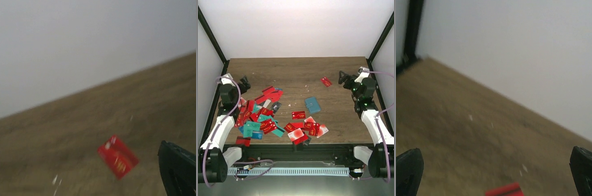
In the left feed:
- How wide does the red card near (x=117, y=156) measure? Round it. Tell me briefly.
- Measured across, the red card near (x=117, y=156) comes to 6cm.
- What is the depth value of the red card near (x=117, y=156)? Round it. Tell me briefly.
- The scene depth at the red card near (x=117, y=156) is 36cm.
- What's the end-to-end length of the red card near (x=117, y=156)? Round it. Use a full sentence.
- At full length, the red card near (x=117, y=156) measures close to 8cm.
